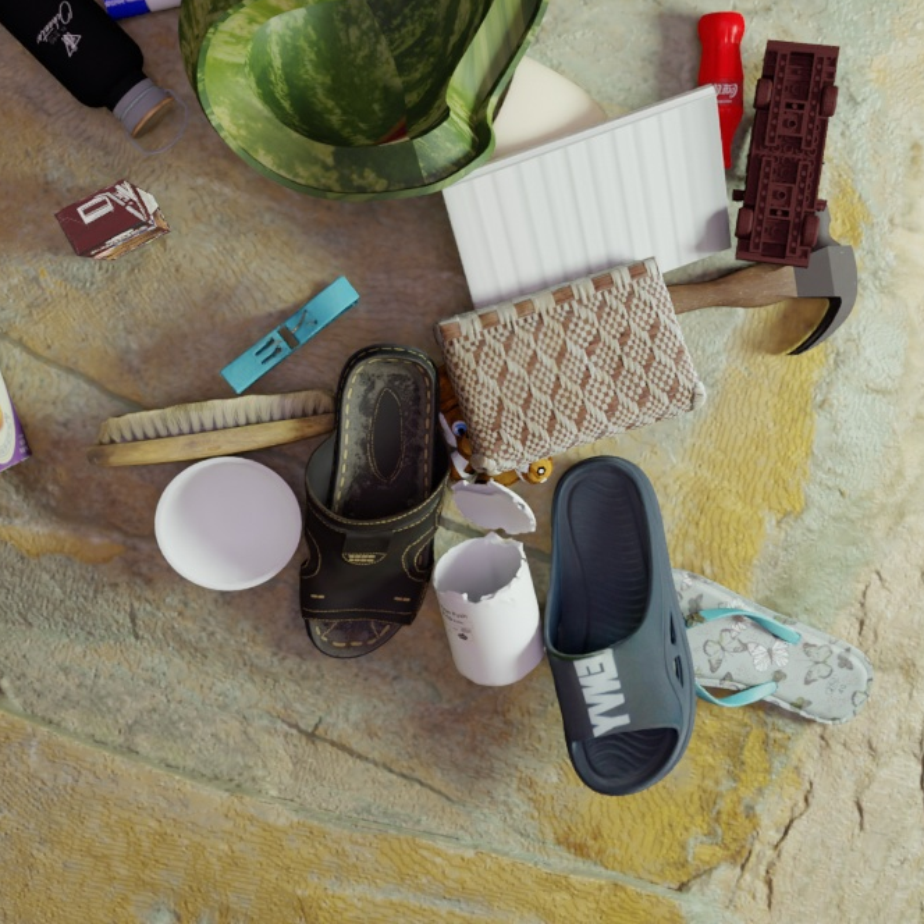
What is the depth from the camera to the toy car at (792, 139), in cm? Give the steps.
Opposite edges: (796, 42), (773, 263)
True size across the line of sight ≈ 17.4 cm
Size in the image = √((796 - 773)² + (263 - 42)²) = 222 px
Focal length ≈ 1280 px
Depth = focal length · true size / size in the image = 1280 · 17.4 / 222 = 100.3 cm
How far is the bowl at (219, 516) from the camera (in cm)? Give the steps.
Opposite edges: (154, 523), (302, 523)
True size across the line of sight ≈ 11.5 cm
Size in the image = 302 - 154 = 148 px
Depth = focal length · true size / size in the image = 1280 · 11.5 / 148 = 99.5 cm
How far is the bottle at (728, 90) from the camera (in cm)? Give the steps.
Opposite edges: (725, 10), (725, 171)
True size across the line of sight ≈ 12.7 cm
Size in the image = 171 - 10 = 161 px
Depth = focal length · true size / size in the image = 1280 · 12.7 / 161 = 101.0 cm
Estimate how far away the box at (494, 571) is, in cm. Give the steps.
Opposite edges: (479, 484), (492, 687)
True size across the line of sight ≈ 15.7 cm
Size in the image = √((492 - 479)² + (687 - 484)²) = 203 px
Depth = focal length · true size / size in the image = 1280 · 15.7 / 203 = 99.0 cm
